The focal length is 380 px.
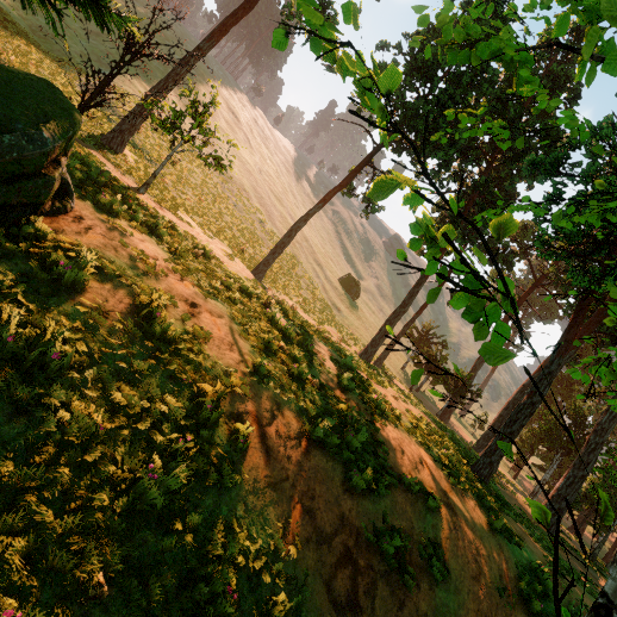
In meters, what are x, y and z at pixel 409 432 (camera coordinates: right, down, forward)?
(3.40, 4.10, 12.76)

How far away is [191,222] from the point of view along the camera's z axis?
68.0 feet

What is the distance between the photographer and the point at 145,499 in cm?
518

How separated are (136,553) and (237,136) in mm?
57441

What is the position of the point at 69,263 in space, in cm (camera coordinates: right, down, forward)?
(-403, -79, 679)

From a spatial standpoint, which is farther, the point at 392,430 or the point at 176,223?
the point at 176,223

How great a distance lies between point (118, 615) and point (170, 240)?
10.1 metres

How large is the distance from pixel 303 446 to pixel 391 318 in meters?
20.1

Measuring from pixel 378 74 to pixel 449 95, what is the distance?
21.2 meters

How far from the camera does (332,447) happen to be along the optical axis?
8.85m

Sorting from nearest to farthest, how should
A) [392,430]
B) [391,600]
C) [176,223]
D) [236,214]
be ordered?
[391,600] < [392,430] < [176,223] < [236,214]

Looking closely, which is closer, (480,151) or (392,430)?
(392,430)

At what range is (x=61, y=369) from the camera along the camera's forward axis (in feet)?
18.3

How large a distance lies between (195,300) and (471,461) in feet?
45.5

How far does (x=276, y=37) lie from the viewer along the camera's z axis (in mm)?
2244

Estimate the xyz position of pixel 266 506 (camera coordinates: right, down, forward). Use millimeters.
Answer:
(-696, 3407, 6931)

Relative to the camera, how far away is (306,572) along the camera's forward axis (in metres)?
6.82

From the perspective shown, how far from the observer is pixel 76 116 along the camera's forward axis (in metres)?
7.44

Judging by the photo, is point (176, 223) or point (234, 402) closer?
point (234, 402)

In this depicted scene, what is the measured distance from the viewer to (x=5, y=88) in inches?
268

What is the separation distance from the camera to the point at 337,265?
7260cm

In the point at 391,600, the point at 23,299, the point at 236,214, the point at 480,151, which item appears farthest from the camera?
the point at 236,214

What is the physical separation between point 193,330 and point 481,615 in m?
8.97
